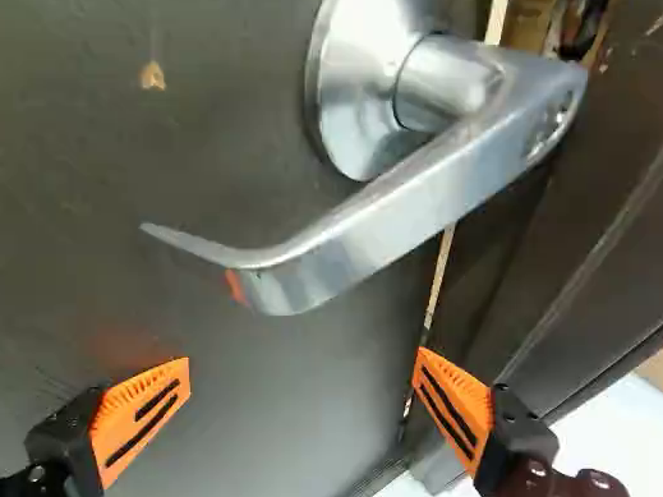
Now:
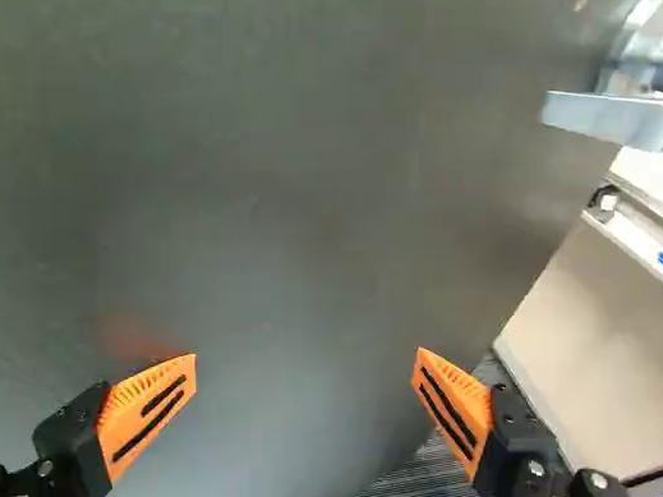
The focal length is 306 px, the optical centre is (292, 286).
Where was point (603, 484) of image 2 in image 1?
on the gripper
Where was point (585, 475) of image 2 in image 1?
on the gripper
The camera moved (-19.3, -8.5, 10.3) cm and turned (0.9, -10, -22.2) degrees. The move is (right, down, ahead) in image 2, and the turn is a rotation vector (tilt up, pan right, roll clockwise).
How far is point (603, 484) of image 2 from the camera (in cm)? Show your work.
Match in image 1: it moves with the camera, so can't triangulate
Depth by eye ≈ 9.5 cm
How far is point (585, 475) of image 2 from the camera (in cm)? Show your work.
Match in image 1: it moves with the camera, so can't triangulate
Depth by eye ≈ 10.2 cm
